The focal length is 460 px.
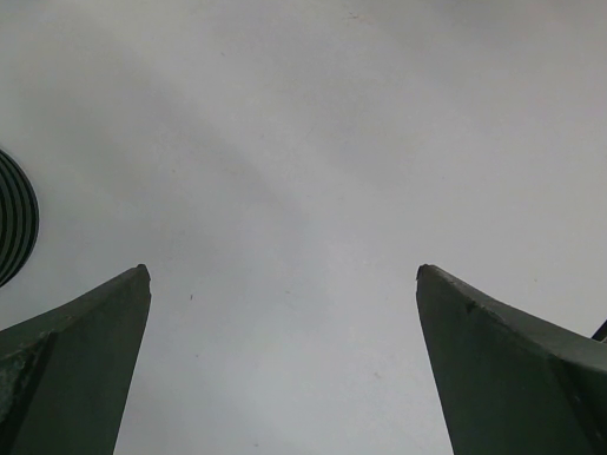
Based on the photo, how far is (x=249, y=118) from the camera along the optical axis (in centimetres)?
26.5

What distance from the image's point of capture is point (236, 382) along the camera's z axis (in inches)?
10.83

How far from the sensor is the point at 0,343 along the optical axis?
0.279 feet

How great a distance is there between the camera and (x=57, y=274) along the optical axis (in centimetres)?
25.4

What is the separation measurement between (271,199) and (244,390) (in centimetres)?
11.6

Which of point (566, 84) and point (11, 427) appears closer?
point (11, 427)

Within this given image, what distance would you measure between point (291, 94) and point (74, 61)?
12.2 cm

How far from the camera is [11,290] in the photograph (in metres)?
0.251

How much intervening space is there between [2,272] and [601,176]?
13.95 inches

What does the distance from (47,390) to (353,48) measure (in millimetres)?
244

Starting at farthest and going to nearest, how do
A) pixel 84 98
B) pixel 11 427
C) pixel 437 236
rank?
pixel 437 236, pixel 84 98, pixel 11 427

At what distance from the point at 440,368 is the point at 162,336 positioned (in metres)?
0.184

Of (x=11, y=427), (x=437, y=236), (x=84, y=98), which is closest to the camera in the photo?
(x=11, y=427)

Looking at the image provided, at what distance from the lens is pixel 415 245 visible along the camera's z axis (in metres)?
0.286

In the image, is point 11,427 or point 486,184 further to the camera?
point 486,184

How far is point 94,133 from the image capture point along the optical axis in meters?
0.252

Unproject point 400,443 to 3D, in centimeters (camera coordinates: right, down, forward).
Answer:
(6.1, 13.8, 29.5)

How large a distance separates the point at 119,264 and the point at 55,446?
0.182 m

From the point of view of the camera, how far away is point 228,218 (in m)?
0.267

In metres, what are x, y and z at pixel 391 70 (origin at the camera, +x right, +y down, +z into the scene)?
(0.053, -0.094, 0.276)

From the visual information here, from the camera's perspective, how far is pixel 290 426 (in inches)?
11.12

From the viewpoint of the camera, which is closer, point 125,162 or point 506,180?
point 125,162

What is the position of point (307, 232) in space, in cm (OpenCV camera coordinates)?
(0.2, 0.3, 27.5)
